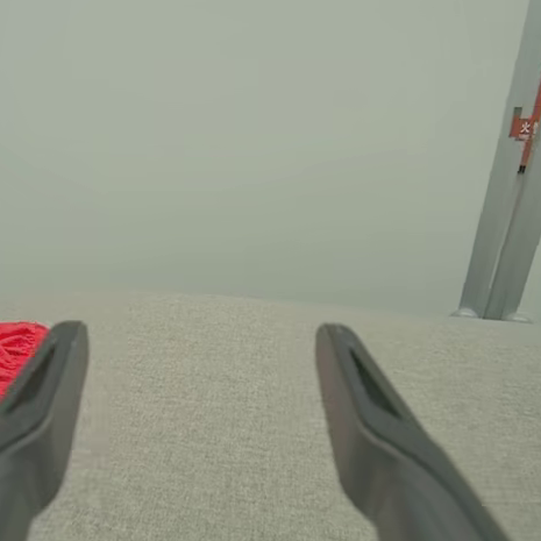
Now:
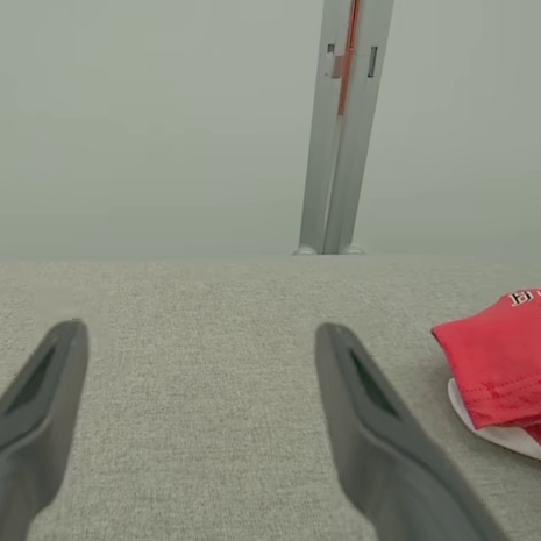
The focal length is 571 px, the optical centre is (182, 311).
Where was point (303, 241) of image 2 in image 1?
[464, 302]
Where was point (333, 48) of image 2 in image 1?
[520, 111]
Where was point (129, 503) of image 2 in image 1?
[313, 535]
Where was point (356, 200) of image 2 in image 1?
[528, 266]
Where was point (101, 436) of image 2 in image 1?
[284, 469]
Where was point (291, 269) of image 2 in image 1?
[466, 331]
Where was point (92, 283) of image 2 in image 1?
[267, 322]
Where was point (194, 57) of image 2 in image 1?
[373, 113]
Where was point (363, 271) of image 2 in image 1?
out of view
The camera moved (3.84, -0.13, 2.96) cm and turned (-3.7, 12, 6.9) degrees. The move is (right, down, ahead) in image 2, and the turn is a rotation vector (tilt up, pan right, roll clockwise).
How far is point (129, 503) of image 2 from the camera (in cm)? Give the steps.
Same point in image 1: (313, 535)
Lens distortion: small
Corrected for the turn = (313, 535) rotated by (3.7, -12, -6.9) degrees = (212, 478)
Disparity in x = 212 - 129 = 83 px
Pixels from centre = 212 - 182 = 30 px
Depth = (focal length · move right - pixels from centre · move ahead) / disparity = (571 · 3.84 - 30 · 2.96) / 83 = (2192.64 - 88.8) / 83 = 2103.84 / 83 = 25.3 cm
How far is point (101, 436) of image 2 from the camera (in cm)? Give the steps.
Same point in image 1: (284, 469)
Lens distortion: small
Corrected for the turn = (284, 469) rotated by (3.7, -12, -6.9) degrees = (178, 422)
Disparity in x = 178 - 101 = 77 px
Pixels from centre = 178 - 182 = -4 px
Depth = (focal length · move right - pixels from centre · move ahead) / disparity = (571 · 3.84 - (-4) · 2.96) / 77 = (2192.64 - (-11.84)) / 77 = 2204.48 / 77 = 28.6 cm
